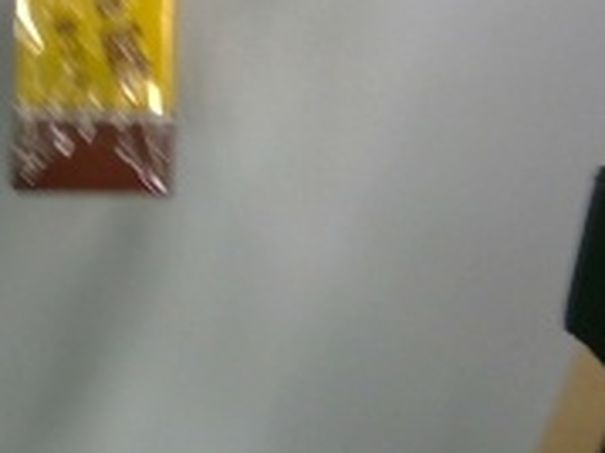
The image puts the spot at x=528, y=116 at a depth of 9.6 in.
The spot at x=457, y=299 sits 9.9 in from the camera.
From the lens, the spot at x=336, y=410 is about 9.9 in away.
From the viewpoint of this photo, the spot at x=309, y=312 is 9.6 in away.
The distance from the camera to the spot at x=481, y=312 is 9.9 in.
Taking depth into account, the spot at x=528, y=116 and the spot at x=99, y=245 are 5.5 in apart.
